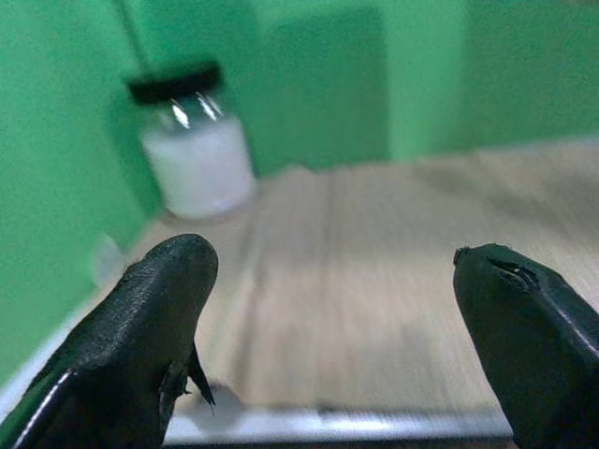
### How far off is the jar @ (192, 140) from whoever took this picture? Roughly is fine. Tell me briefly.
Looks like 15 inches.

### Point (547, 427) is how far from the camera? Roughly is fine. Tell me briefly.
Maybe 3 inches.

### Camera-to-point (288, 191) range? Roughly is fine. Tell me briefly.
Close to 18 inches.

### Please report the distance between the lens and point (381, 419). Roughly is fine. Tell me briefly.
About 8 inches.

